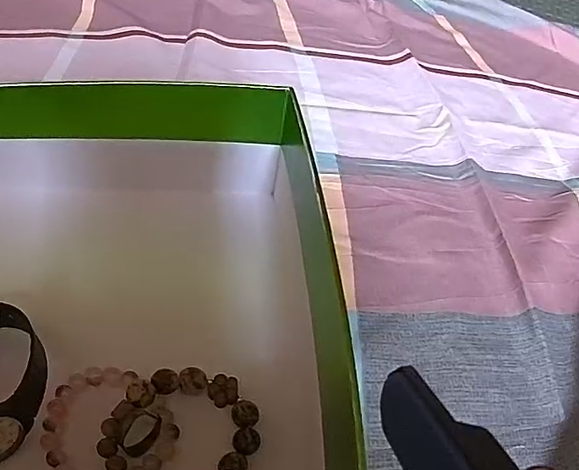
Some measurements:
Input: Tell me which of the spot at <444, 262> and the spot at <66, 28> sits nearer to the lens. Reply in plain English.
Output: Of the two, the spot at <444, 262> and the spot at <66, 28>, the one nearest the camera is the spot at <444, 262>.
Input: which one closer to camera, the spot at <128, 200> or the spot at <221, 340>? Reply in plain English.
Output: Between the spot at <128, 200> and the spot at <221, 340>, the one closer to the camera is the spot at <221, 340>.
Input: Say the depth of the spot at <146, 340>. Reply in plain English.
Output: The depth at the spot at <146, 340> is 226 millimeters.
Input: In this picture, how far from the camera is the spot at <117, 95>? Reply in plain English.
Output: The depth at the spot at <117, 95> is 243 millimeters.
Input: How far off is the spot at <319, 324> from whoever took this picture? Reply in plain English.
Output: The range from the camera to the spot at <319, 324> is 189 millimeters.
